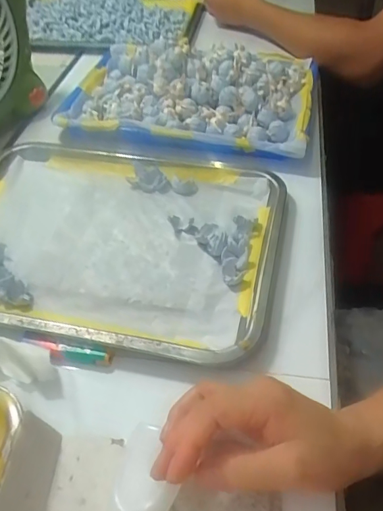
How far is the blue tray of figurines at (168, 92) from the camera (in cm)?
64.1
